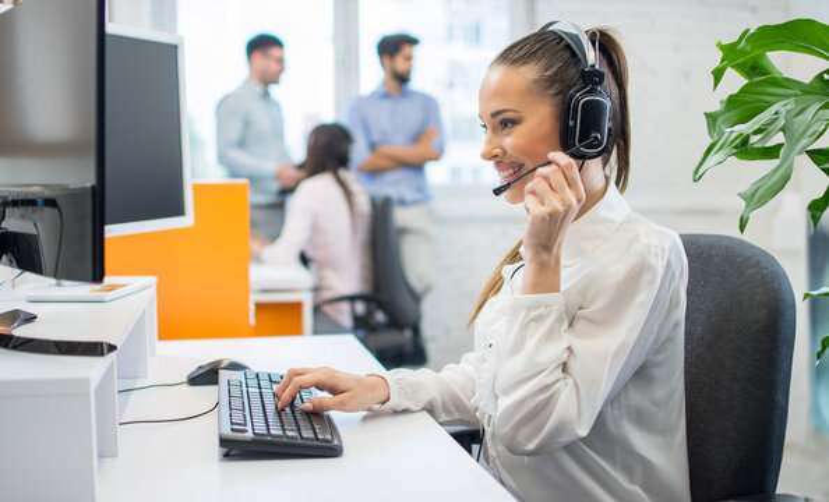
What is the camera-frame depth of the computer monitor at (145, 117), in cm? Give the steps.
Edges: (147, 30), (146, 233)
Actual size across the view ≈ 34.0 cm
Size in the image = √((147 - 146)² + (233 - 30)²) = 203 px
Focal length ≈ 760 px
Depth = focal length × actual size / size in the image = 760 × 34.0 / 203 = 127.3 cm
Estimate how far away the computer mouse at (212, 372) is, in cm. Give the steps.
Edges: (186, 383), (240, 362)
Actual size across the view ≈ 9.2 cm
Size in the image = √((240 - 186)² + (383 - 362)²) = 58 px
Depth = focal length × actual size / size in the image = 760 × 9.2 / 58 = 120.6 cm
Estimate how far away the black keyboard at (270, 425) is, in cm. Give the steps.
Edges: (218, 435), (340, 435)
Actual size across the view ≈ 14.5 cm
Size in the image = 340 - 218 = 122 px
Depth = focal length × actual size / size in the image = 760 × 14.5 / 122 = 90.3 cm
